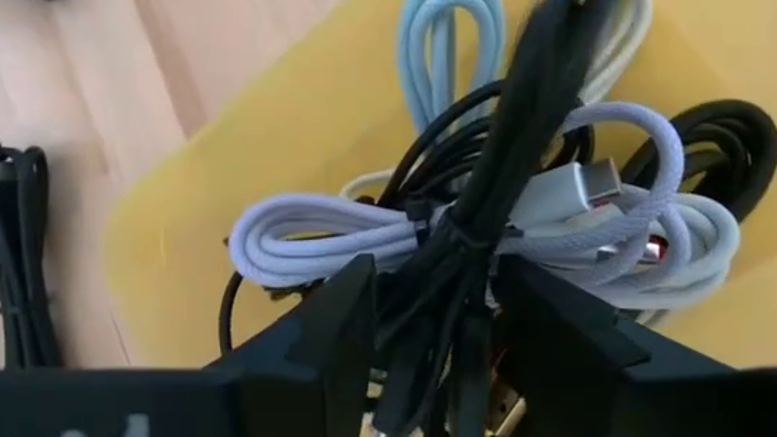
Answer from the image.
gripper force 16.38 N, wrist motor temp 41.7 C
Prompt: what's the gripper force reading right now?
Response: 16.38 N

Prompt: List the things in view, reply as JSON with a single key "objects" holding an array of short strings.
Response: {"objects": ["black cable bundle", "lavender cable", "light blue cable", "white cable", "metal-tipped connector", "yellow surface", "light wood surface", "black gripper fingers"]}

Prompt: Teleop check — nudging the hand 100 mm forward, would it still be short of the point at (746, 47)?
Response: nope

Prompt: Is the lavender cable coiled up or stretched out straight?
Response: It's coiled up in loops.

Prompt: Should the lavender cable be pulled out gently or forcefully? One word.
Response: Gently

